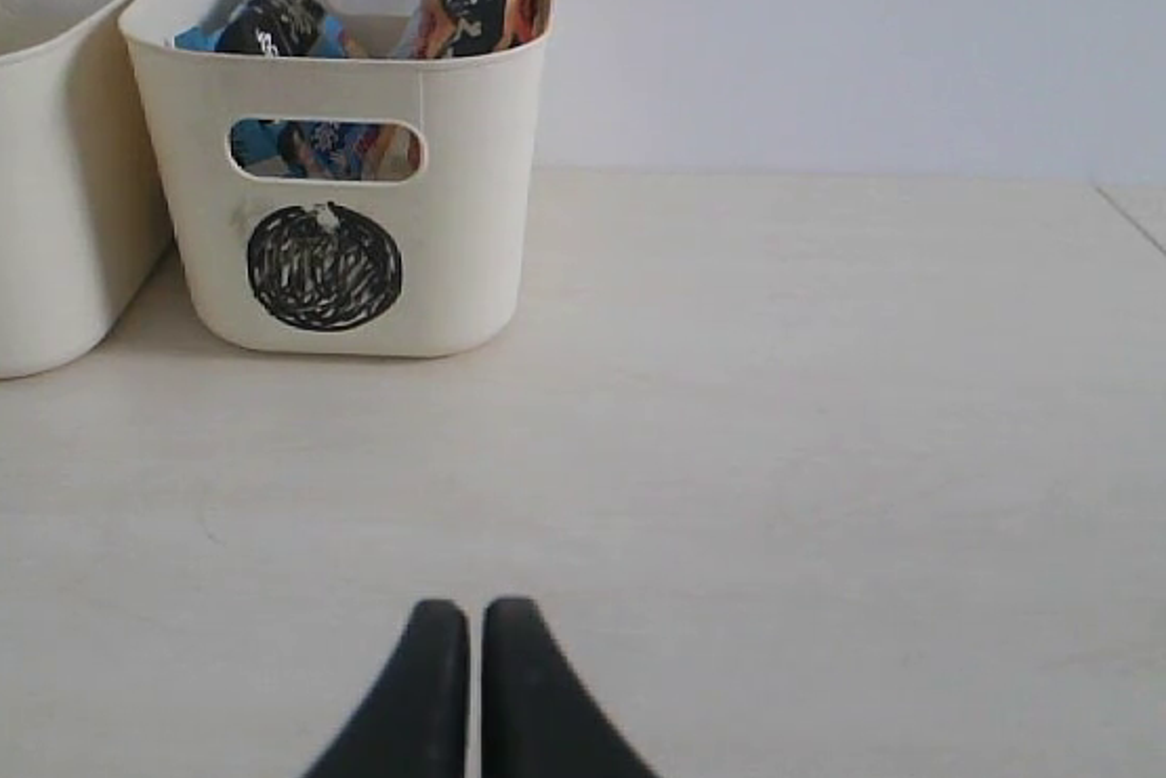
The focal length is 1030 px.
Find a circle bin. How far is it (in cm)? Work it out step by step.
Position in the image: (440, 236)
Opposite edges: (154, 145), (532, 145)
Size in the image = 532 − 154 = 378 px
Physical size ≈ 15.7 cm
Distance = focal length × physical size ÷ size in the image = 1030 × 15.7 ÷ 378 = 42.8 cm
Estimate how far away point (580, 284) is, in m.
0.543
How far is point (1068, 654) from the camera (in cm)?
34.6
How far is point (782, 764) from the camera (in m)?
0.310
